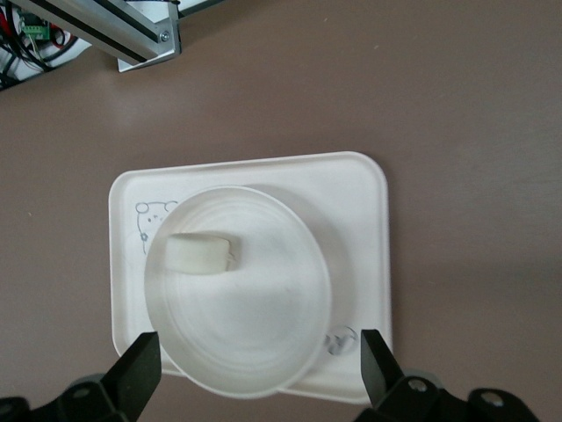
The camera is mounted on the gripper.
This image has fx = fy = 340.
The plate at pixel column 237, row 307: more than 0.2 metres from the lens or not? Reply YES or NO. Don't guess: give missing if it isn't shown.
YES.
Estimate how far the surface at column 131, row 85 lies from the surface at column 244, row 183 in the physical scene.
Approx. 0.193 metres.
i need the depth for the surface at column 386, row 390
Approx. 0.112 metres.
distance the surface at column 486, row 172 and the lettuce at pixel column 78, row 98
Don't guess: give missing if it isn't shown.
missing
